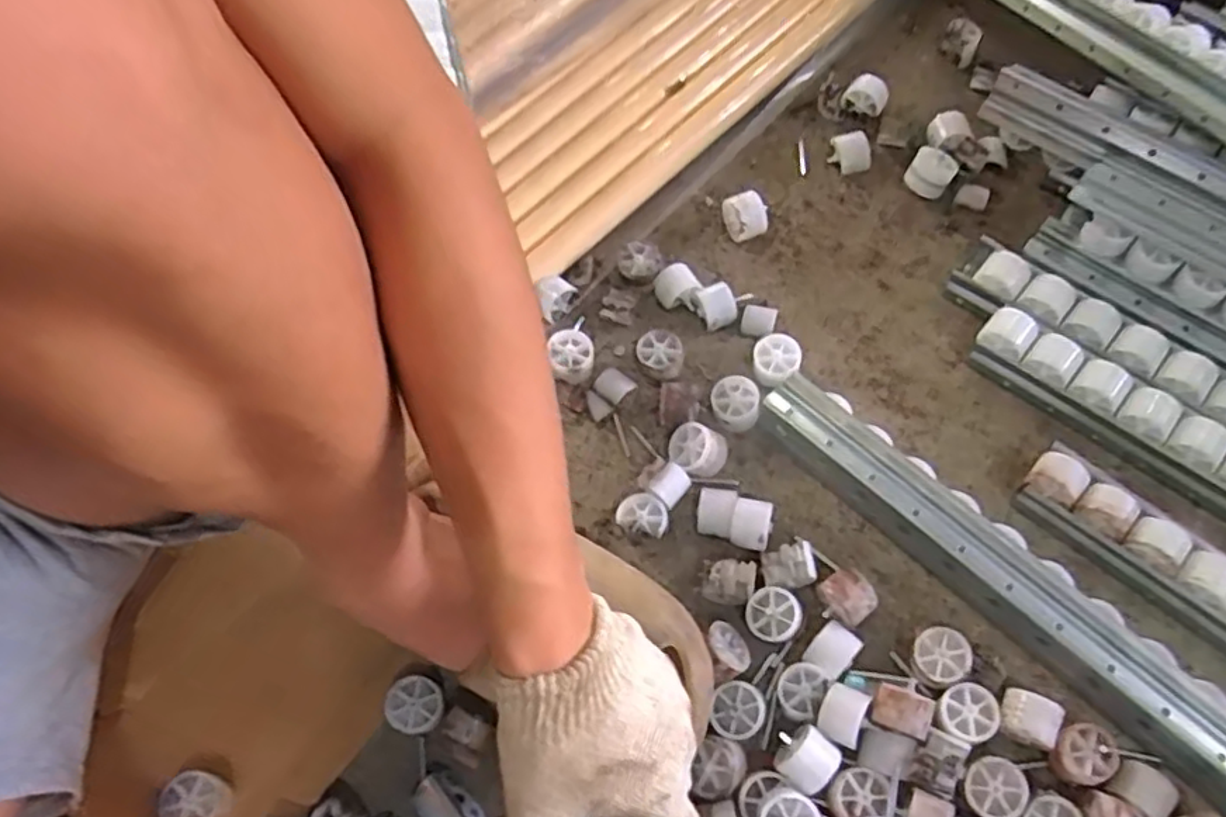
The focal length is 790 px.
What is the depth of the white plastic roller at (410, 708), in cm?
51.2
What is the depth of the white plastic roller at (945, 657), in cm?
50.8
